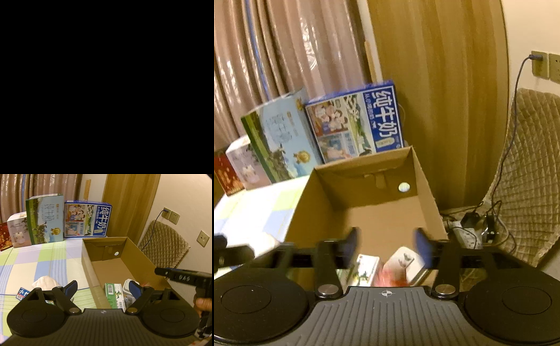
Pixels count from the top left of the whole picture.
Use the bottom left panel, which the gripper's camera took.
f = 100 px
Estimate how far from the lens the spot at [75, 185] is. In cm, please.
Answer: approximately 103.0 centimetres
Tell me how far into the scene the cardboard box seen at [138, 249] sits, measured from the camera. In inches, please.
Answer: approximately 15.5 inches
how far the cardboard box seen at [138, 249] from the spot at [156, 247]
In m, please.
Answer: approximately 0.474 metres
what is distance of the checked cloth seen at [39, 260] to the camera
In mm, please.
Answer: approximately 409 millimetres
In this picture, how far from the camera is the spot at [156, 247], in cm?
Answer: approximately 75.3 centimetres
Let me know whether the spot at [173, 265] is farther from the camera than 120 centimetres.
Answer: no
